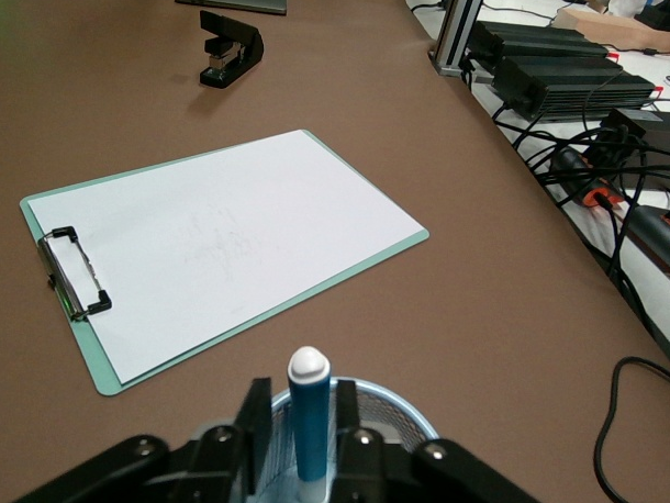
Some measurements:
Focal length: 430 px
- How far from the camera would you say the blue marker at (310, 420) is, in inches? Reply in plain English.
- From the lens, the blue marker at (310, 420) is about 6.0 inches away.
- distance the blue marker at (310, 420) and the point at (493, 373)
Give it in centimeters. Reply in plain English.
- The distance separating the blue marker at (310, 420) and the point at (493, 373) is roughly 21.1 centimeters.
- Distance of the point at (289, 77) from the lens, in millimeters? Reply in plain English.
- Seen from the camera, the point at (289, 77) lies at a depth of 632 millimeters.
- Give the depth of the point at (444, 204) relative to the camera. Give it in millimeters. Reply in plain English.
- The distance between the lens and the point at (444, 204) is 463 millimeters.
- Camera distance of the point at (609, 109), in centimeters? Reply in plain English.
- The point at (609, 109) is at a depth of 70.5 centimeters.
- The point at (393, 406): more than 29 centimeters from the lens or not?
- No
